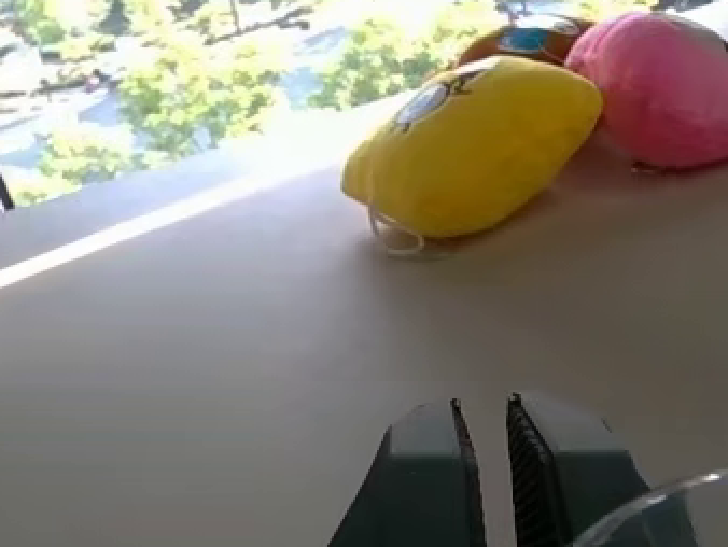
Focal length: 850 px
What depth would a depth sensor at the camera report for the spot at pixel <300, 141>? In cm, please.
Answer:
49.0 cm
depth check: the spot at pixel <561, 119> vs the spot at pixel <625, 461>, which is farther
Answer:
the spot at pixel <561, 119>
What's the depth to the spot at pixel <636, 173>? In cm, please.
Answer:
35.1 cm
